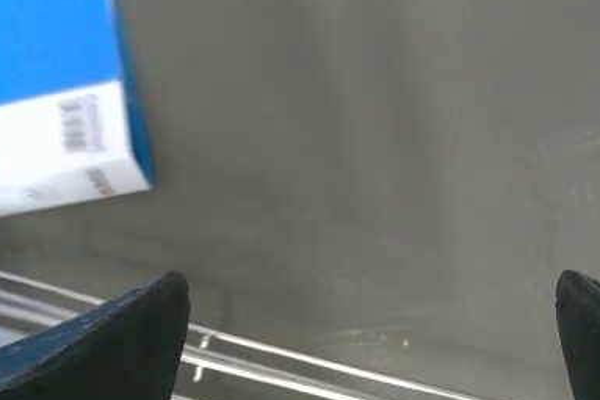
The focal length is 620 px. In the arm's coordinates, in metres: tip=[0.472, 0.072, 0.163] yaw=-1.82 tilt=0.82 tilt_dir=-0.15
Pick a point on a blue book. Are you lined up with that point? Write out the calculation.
Blue book: at (16, 109)
Spot straight below the gripper: (404, 228)
Offset right in the picture: about -0.179 m
Offset up in the picture: about 0.054 m
Picture right, in the arm's axes = (cos(yaw), sin(yaw)) = (cos(-1.82), sin(-1.82)) = (-0.247, -0.969)
Picture up, in the arm's axes = (-sin(yaw), cos(yaw)) = (0.969, -0.247)
Move = offset right * picture right + offset up * picture up = -0.179 * (-0.247, -0.969) + 0.054 * (0.969, -0.247) = (0.097, 0.160) m
Goal = tip + move = (0.472, 0.072) + (0.097, 0.160) = (0.569, 0.232) m
Distance to move = sqrt(0.097^2 + 0.160^2) = 0.187 m
Lined up (within 0.02 m)? 0.187 >= 0.02, so no
